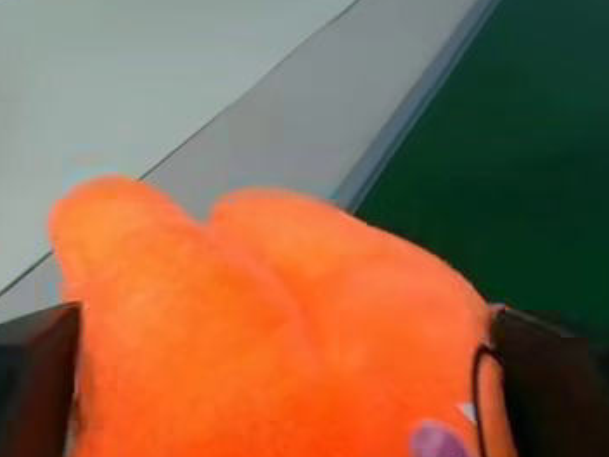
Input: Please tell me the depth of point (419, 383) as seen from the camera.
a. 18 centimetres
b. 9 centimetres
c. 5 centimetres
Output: b
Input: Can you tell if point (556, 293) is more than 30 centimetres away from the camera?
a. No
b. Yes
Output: a
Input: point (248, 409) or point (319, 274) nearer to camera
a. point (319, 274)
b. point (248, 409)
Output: b
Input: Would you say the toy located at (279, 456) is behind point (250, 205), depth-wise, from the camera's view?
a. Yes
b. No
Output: b
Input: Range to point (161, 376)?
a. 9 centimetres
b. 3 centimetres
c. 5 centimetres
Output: a
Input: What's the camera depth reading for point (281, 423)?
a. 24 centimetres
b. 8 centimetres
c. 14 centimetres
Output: b
